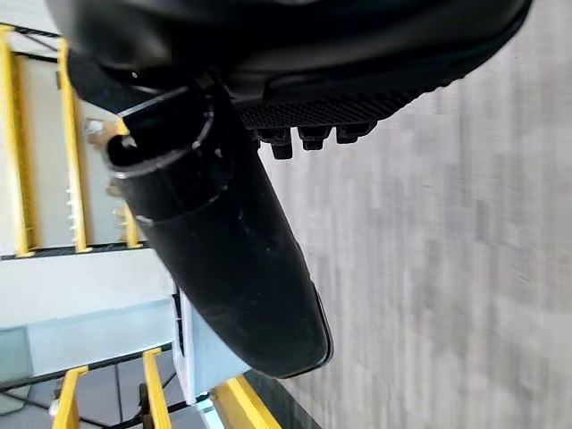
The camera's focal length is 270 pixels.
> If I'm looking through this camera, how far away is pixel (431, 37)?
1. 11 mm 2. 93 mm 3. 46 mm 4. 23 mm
3
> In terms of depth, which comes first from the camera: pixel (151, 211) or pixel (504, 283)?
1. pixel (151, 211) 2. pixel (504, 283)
1
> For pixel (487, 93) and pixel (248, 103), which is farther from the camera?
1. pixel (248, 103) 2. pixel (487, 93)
2
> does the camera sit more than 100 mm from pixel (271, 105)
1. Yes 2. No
2
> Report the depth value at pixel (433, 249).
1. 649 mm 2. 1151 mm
1
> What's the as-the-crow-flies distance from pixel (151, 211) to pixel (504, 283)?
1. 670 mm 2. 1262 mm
1
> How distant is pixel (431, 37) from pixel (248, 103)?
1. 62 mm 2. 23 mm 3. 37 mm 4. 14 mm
3
